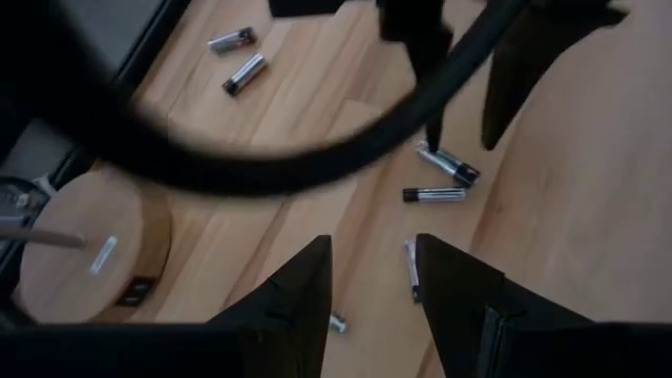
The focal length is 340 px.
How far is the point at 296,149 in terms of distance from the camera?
29.5 centimetres

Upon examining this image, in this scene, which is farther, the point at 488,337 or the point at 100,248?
the point at 100,248

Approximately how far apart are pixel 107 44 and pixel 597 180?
0.52m

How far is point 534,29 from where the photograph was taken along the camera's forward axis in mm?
139

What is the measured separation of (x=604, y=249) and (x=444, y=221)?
0.10 meters

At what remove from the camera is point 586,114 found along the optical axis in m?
0.23

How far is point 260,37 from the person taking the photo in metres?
0.35

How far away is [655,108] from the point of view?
221mm

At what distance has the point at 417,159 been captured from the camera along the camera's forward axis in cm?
26.0

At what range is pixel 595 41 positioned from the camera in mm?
245

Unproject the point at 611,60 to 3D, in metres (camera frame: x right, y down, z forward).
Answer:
(0.194, -0.093, 0.238)

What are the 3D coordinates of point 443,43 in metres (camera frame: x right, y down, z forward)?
(0.044, -0.062, 0.142)

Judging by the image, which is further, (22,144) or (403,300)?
(22,144)

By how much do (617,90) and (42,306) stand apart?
1.560 feet

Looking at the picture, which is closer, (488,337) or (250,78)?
(488,337)

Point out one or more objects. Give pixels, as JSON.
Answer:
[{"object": "black cable", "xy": [314, 158]}]

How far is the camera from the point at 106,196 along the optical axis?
302 millimetres

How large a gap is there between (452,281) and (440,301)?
0.01 meters
